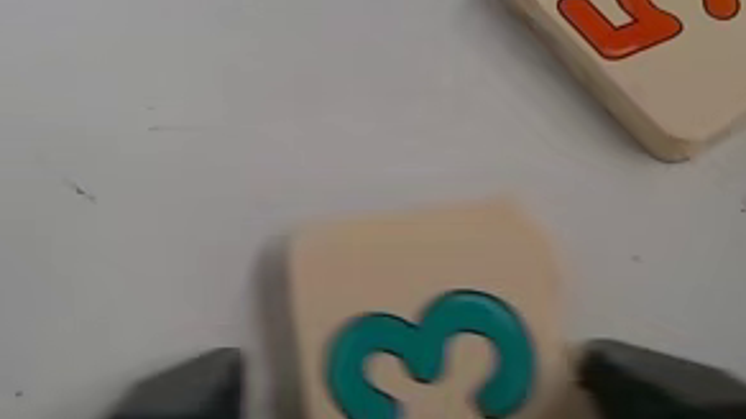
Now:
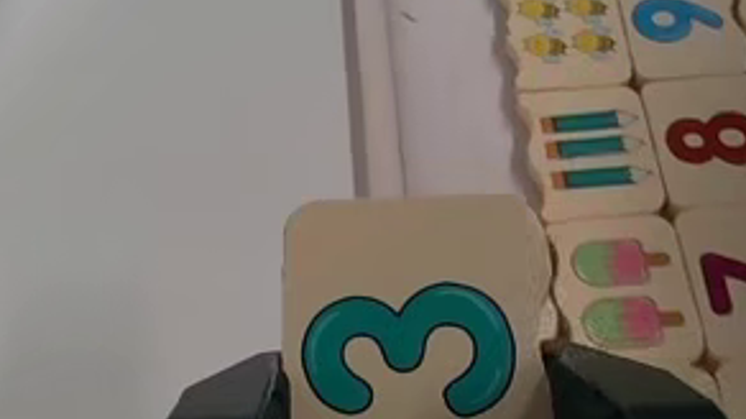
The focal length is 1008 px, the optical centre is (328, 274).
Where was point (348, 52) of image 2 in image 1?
out of view
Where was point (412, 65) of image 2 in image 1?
out of view
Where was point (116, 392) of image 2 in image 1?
out of view
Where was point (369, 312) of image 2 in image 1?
moved
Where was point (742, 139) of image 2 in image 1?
out of view
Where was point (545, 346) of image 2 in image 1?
on the gripper
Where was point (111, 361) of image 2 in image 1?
out of view
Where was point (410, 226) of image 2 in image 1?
moved
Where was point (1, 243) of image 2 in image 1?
out of view
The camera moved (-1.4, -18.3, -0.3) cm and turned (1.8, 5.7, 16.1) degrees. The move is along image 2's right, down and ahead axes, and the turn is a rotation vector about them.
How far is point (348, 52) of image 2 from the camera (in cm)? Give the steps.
In image 1: out of view, so can't triangulate
Depth by eye ≈ 25.4 cm
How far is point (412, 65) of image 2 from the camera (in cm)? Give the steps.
In image 1: out of view, so can't triangulate
Depth by eye ≈ 24.9 cm
